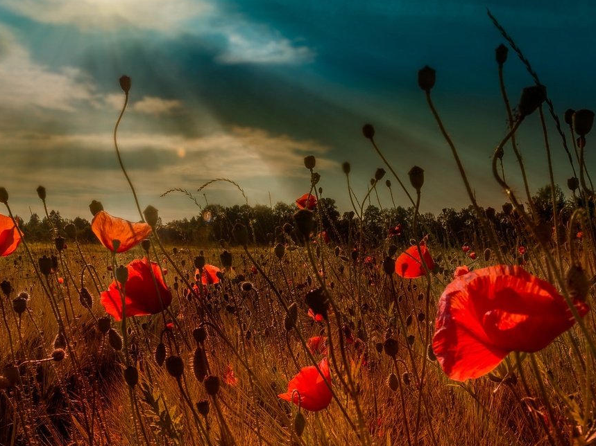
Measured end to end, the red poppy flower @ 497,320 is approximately 6.7 centimeters.
